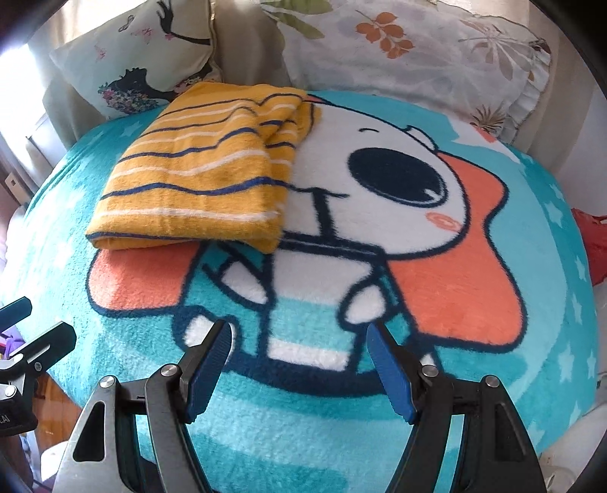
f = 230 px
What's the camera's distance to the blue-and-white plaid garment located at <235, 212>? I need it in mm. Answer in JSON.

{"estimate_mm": null}

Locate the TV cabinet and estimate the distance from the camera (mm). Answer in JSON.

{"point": null, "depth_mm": null}

